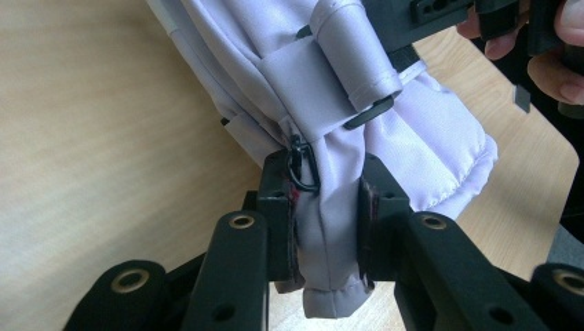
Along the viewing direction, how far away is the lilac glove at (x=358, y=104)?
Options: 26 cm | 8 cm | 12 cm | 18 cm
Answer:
8 cm
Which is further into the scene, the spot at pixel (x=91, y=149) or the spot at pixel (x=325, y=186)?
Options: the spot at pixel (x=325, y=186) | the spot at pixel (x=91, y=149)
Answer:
the spot at pixel (x=91, y=149)
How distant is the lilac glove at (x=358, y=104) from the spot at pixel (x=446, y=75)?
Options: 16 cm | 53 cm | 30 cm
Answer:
30 cm
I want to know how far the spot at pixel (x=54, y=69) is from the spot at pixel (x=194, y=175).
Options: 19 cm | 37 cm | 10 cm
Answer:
10 cm
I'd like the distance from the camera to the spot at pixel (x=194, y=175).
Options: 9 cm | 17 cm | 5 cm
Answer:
17 cm
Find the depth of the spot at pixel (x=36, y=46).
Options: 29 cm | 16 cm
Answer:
16 cm
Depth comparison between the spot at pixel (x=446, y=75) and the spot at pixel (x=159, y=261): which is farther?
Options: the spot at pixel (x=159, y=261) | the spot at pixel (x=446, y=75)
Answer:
the spot at pixel (x=446, y=75)
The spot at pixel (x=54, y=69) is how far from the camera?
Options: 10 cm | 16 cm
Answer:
16 cm
